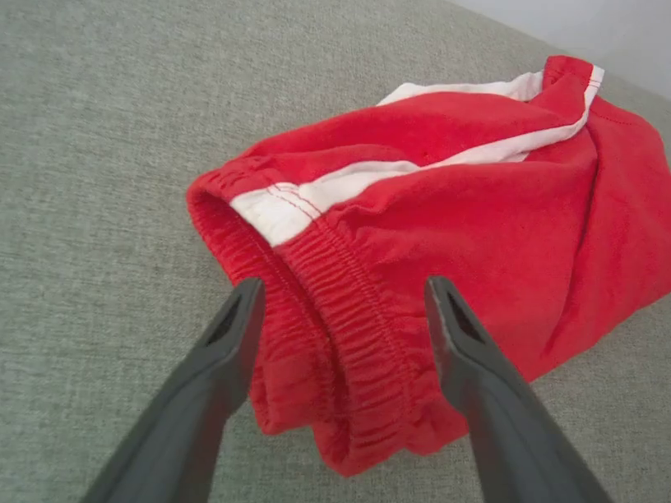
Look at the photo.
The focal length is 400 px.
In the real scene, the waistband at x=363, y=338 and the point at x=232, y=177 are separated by 6.5 centimetres, point to point.
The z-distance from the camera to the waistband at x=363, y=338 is 11.8 centimetres.
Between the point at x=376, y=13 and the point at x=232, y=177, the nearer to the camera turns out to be the point at x=232, y=177.
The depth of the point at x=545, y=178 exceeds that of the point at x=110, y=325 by 5.5 centimetres.
